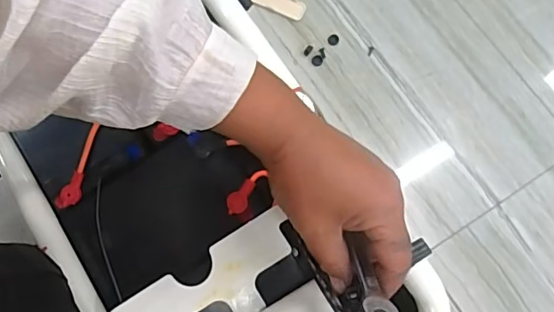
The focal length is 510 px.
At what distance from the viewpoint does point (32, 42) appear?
25.2 cm

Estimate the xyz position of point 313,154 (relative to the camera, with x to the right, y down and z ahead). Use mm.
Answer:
(20, -1, 312)

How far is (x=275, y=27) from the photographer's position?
74.5 cm

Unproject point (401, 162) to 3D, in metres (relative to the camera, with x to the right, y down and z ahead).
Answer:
(0.165, 0.008, 0.735)

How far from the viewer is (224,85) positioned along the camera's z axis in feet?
0.960

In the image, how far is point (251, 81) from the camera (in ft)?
1.009

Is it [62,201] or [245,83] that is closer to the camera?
[245,83]

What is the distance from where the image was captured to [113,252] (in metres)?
0.415

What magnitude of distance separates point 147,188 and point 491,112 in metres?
0.548

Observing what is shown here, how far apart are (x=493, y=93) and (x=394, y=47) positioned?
152mm

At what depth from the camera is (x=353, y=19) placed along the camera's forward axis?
2.547ft

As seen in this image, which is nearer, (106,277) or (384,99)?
(106,277)

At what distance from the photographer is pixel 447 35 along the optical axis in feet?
2.609

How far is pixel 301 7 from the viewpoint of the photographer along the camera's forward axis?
77.2cm

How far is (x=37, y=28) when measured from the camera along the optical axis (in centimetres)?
24.7

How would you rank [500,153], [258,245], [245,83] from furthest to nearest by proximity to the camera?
[500,153]
[258,245]
[245,83]

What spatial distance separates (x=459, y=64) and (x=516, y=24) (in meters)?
0.112

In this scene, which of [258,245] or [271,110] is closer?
[271,110]

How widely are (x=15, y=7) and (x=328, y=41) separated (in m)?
0.577

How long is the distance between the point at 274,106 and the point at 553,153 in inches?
23.29

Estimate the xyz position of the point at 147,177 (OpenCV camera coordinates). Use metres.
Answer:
(-0.110, 0.019, 0.423)

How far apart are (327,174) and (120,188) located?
198mm

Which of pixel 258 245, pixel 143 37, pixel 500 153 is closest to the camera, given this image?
pixel 143 37
